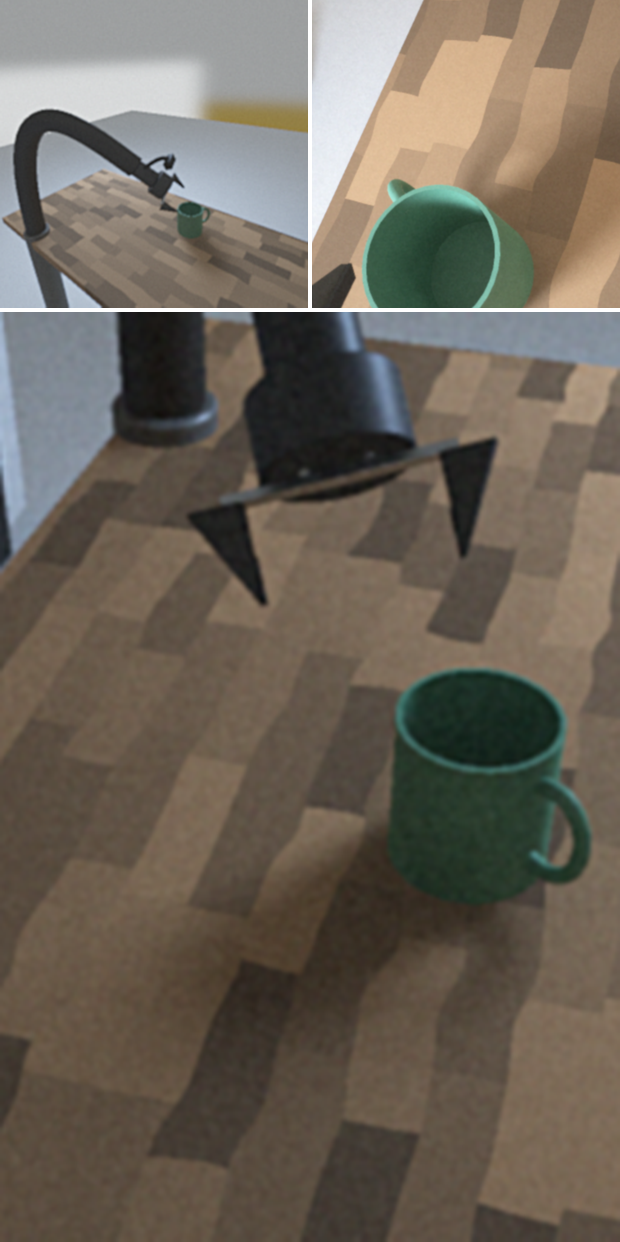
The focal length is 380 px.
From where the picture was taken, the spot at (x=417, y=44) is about 443 millimetres away.
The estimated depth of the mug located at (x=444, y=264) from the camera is 324 millimetres.
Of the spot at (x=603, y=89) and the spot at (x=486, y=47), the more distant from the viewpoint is the spot at (x=486, y=47).
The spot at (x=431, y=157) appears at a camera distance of 377 millimetres.
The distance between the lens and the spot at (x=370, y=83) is 1672 millimetres.
